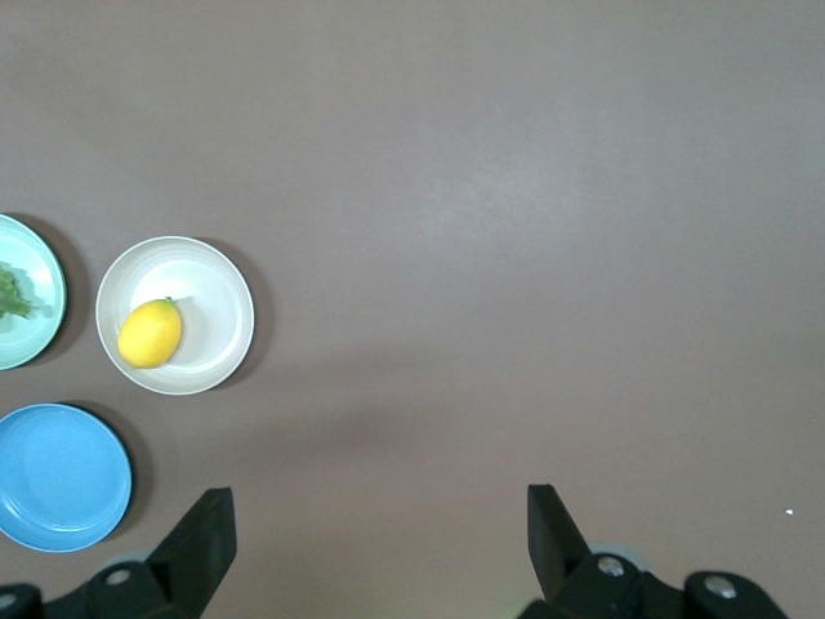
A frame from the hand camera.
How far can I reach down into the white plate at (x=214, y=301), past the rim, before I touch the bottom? 0.013 meters
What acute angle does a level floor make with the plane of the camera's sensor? 5°
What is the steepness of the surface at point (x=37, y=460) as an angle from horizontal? 0°
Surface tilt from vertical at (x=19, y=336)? 83°
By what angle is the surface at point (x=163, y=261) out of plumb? 82°
